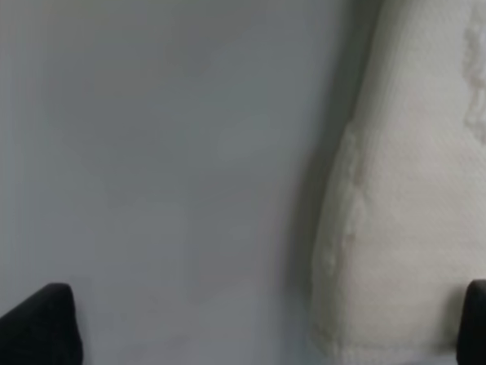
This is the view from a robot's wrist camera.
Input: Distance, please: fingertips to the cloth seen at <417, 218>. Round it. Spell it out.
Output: Four centimetres
